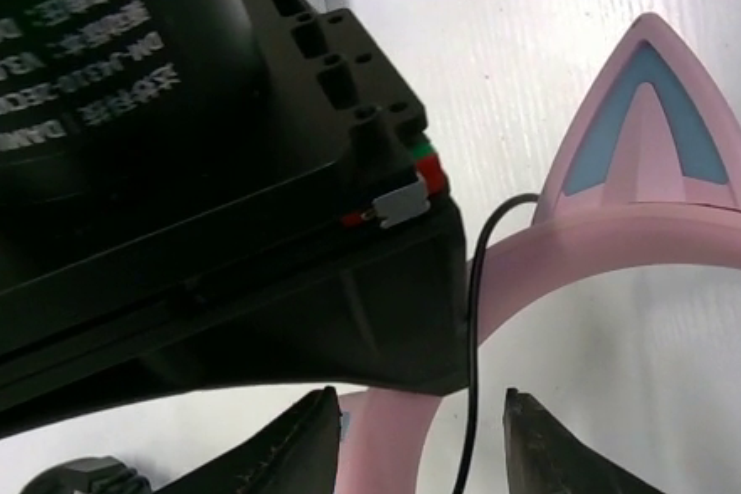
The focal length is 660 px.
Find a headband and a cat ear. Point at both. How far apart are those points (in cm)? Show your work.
Headband: at (654, 182), depth: about 14.3 cm
Cat ear: at (654, 135), depth: about 14.3 cm
Difference across the image: about 1.0 cm
Depth difference = 14.3 - 14.3 = 0.0 cm
Total distance = sqrt(difference across the image^2 + depth difference^2) = sqrt(1.0^2 + 0.0^2) = 1.0 cm
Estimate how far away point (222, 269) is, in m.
0.111
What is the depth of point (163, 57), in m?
0.092
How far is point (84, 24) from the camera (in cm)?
8.3
